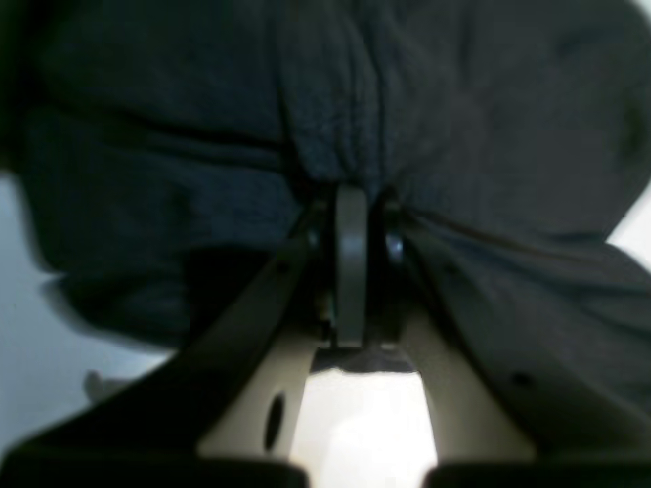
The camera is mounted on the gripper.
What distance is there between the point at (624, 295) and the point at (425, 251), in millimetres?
Roughly 144 mm in a straight line.
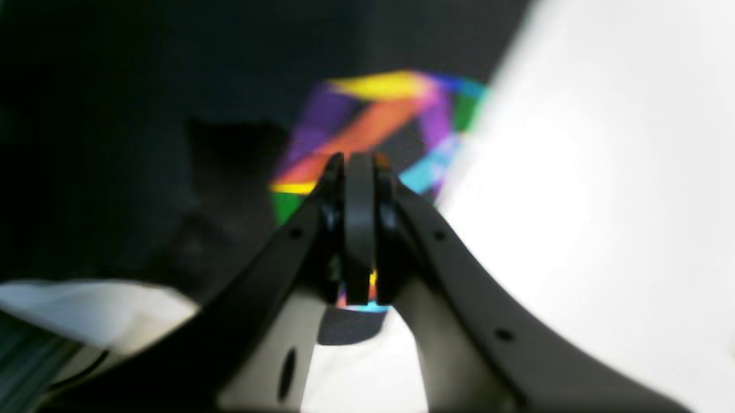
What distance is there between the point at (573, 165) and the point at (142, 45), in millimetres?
Roughly 243 mm in a straight line.
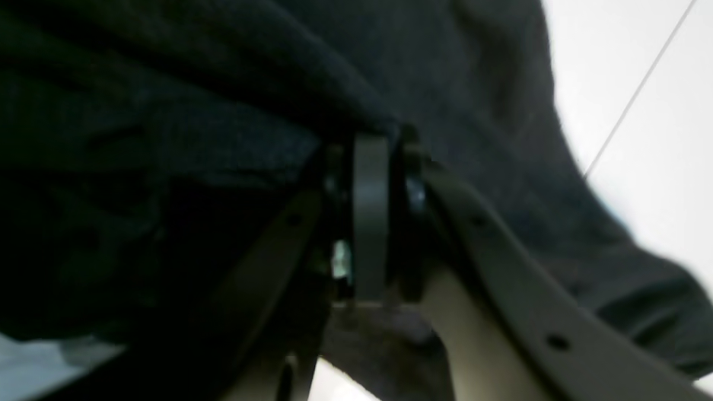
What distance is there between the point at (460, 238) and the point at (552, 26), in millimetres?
Roughly 154 mm in a straight line.
